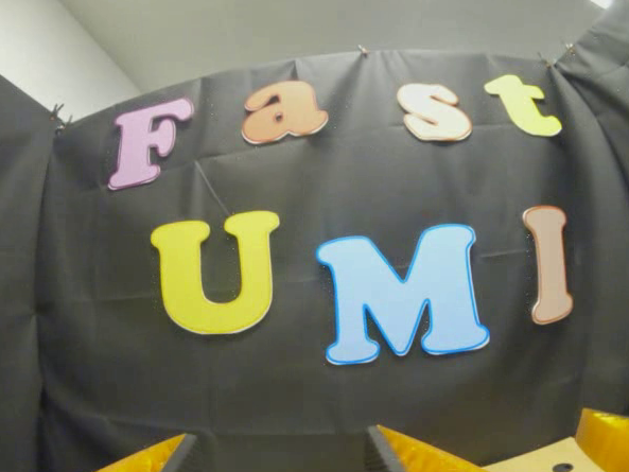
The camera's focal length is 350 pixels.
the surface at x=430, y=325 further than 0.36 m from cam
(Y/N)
Y.
